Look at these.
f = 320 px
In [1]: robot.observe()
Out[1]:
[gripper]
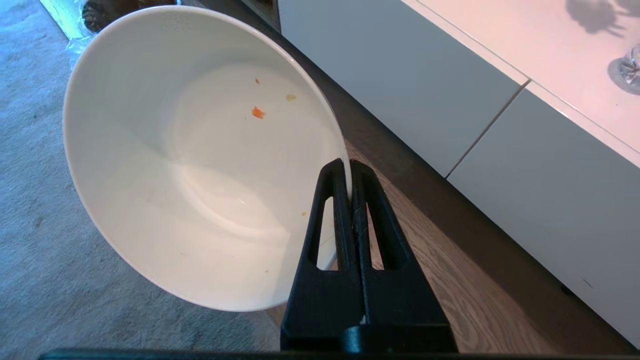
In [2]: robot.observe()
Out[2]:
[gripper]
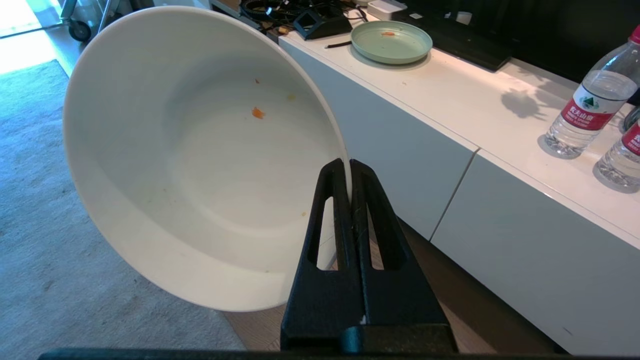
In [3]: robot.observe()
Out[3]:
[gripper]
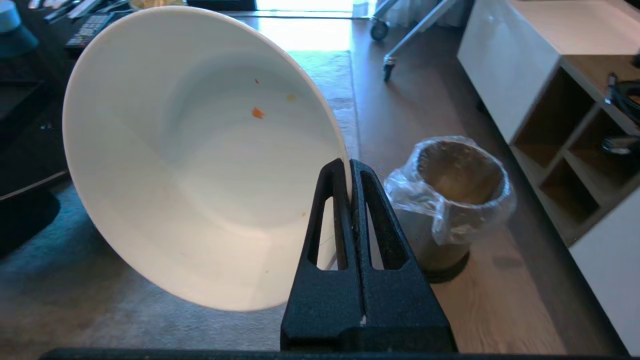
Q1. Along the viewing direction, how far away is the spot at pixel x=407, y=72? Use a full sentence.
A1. The z-distance from the camera to the spot at pixel x=407, y=72 is 146.9 cm.

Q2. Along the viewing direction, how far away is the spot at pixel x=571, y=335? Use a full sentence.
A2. The spot at pixel x=571, y=335 has a depth from the camera of 73.7 cm.

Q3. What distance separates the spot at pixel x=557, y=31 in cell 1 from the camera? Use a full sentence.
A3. The spot at pixel x=557, y=31 in cell 1 has a depth from the camera of 45.6 cm.

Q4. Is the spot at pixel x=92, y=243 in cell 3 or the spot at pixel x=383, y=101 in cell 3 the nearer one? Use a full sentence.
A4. Depth-wise, of the spot at pixel x=92, y=243 in cell 3 and the spot at pixel x=383, y=101 in cell 3, the nearer is the spot at pixel x=92, y=243 in cell 3.

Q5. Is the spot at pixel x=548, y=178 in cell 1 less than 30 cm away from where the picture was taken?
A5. nope

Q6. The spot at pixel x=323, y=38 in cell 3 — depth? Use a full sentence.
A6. The spot at pixel x=323, y=38 in cell 3 is at a depth of 168.2 cm.

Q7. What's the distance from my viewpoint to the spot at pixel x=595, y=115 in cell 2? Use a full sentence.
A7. From where the picture was taken, the spot at pixel x=595, y=115 in cell 2 is about 46.5 cm away.

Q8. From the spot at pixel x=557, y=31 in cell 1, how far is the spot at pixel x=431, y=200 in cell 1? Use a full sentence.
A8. The distance of the spot at pixel x=557, y=31 in cell 1 from the spot at pixel x=431, y=200 in cell 1 is about 42.9 cm.

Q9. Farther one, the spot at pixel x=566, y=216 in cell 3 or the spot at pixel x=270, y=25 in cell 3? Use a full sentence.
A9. Depth comparison of the spot at pixel x=566, y=216 in cell 3 and the spot at pixel x=270, y=25 in cell 3: the farther is the spot at pixel x=270, y=25 in cell 3.

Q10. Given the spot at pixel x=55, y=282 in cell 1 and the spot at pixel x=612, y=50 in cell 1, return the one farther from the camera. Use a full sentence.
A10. Between the spot at pixel x=612, y=50 in cell 1 and the spot at pixel x=55, y=282 in cell 1, the one that lies farther from the camera is the spot at pixel x=55, y=282 in cell 1.

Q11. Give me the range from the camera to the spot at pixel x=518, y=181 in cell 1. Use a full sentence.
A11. The spot at pixel x=518, y=181 in cell 1 appears at a camera distance of 52.8 cm.

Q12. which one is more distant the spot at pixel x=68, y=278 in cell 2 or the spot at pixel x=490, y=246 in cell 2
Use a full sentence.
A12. As for the spot at pixel x=68, y=278 in cell 2 and the spot at pixel x=490, y=246 in cell 2, the farther away is the spot at pixel x=68, y=278 in cell 2.

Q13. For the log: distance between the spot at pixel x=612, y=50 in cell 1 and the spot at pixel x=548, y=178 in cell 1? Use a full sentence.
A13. A straight line from the spot at pixel x=612, y=50 in cell 1 to the spot at pixel x=548, y=178 in cell 1 would be 19.3 cm long.

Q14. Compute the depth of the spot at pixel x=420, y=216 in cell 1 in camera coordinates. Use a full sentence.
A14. Along the camera's viewing axis, the spot at pixel x=420, y=216 in cell 1 is 77.2 cm out.

